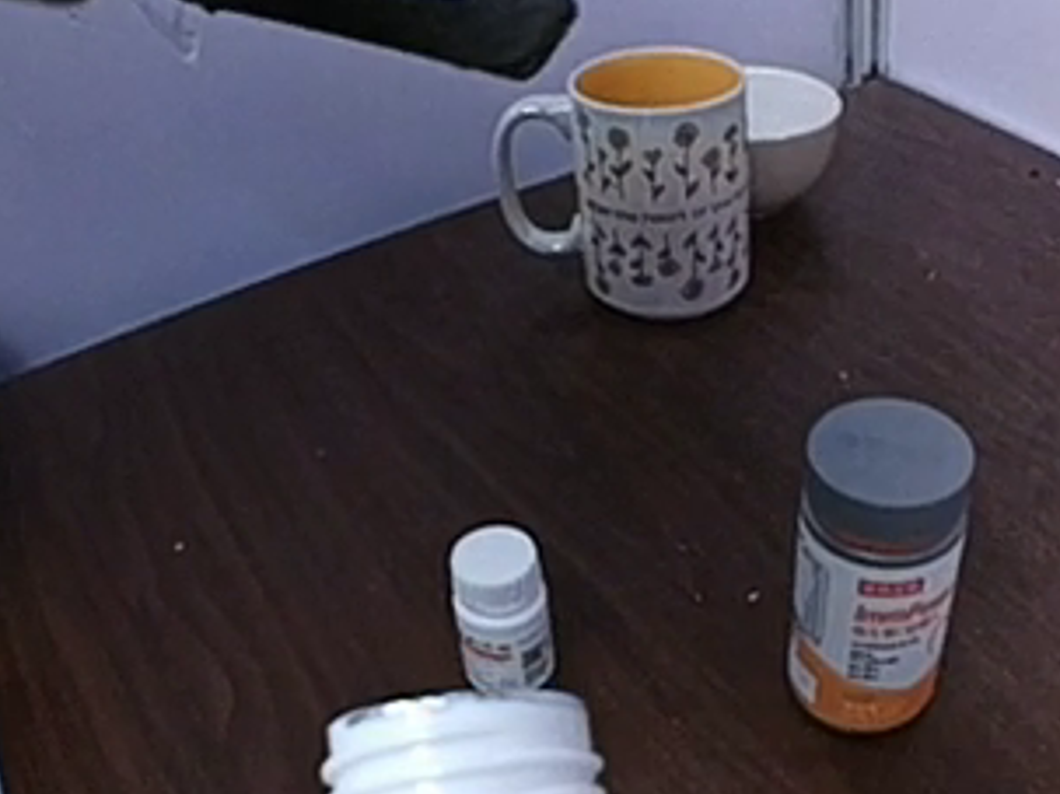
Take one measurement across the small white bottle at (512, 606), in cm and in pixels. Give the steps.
Actual span ≈ 3.1 cm
Edges: (458, 614), (548, 602)
Apparent span = √((548 - 458)² + (614 - 602)²) = 91 px
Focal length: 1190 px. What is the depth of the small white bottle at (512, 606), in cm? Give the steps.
Distance from the camera = focal length · actual span / apparent span = 1190 · 3.1 / 91 = 40.5 cm
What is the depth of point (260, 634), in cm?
46.4
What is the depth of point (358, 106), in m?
0.729
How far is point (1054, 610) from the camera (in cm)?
41.9
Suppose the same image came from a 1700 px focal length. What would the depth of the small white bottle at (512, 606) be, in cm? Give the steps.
Distance from the camera = focal length · actual span / apparent span = 1700 · 3.1 / 91 = 57.9 cm
